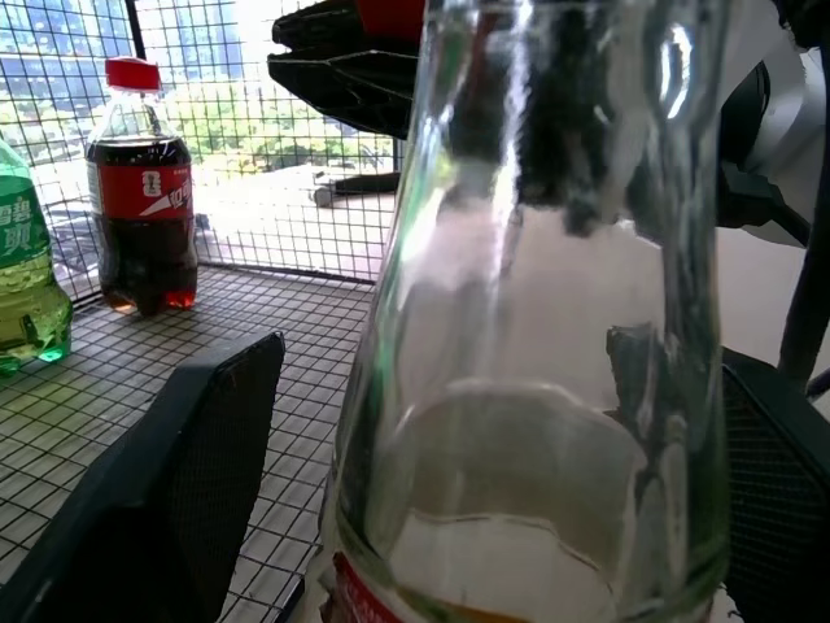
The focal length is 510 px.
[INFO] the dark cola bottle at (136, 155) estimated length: 0.164 m
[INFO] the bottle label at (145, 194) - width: 0.033 m
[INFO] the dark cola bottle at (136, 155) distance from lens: 0.317 m
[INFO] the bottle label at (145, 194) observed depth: 0.323 m
